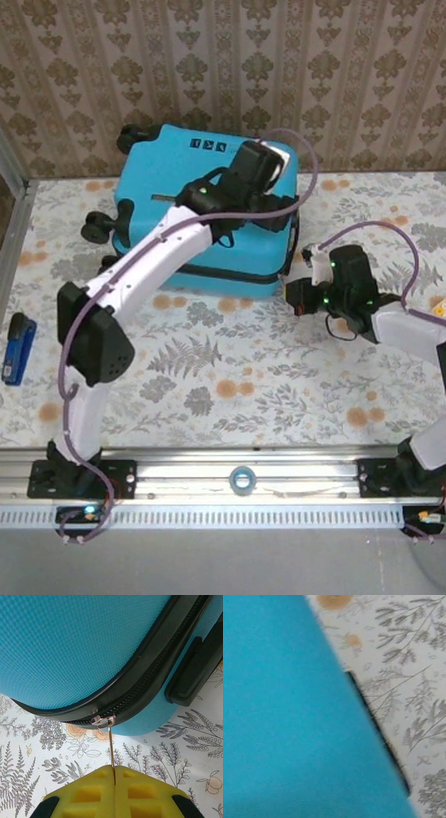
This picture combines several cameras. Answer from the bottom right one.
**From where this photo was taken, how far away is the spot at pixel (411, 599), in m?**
Estimated at 0.449 meters.

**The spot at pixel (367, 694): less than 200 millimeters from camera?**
no

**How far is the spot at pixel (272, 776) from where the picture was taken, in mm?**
129 millimeters from the camera.

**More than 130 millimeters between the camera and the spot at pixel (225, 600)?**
yes

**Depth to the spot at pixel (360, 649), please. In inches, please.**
About 16.4 inches.

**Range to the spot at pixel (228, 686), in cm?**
I'd say 14.3 centimeters.

